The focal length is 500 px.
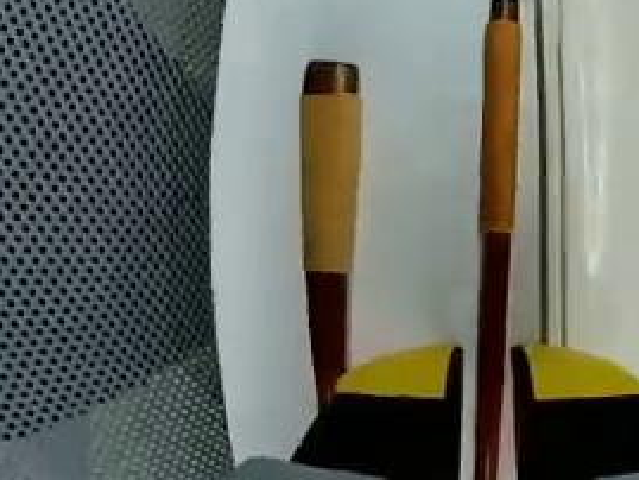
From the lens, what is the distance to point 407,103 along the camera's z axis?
13.0cm

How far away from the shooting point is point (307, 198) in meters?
0.135

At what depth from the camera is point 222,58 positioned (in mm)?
150

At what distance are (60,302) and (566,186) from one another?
0.513 ft

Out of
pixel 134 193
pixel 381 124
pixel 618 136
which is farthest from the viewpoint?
pixel 134 193

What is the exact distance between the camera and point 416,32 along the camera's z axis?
0.421 ft

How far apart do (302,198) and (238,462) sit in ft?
0.301

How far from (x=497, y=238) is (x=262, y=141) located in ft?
0.236

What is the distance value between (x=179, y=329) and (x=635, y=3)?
182 mm

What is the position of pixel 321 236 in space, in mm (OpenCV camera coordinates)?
(1, -1, 134)

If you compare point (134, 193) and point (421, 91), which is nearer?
point (421, 91)

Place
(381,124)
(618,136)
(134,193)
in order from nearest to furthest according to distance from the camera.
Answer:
1. (618,136)
2. (381,124)
3. (134,193)

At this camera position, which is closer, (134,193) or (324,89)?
(324,89)

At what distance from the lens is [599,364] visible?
9.2 centimetres

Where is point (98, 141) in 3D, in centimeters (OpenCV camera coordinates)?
(-7.3, -2.6, 15.0)

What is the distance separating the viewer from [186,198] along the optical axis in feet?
0.577

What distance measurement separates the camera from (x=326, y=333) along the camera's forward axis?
0.137 metres

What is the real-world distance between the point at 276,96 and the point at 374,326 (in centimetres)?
7.1

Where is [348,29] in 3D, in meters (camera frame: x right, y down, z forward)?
(0.006, -0.059, 0.135)

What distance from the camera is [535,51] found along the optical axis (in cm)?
11.7

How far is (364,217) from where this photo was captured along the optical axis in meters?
0.136

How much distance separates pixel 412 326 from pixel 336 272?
0.025 meters
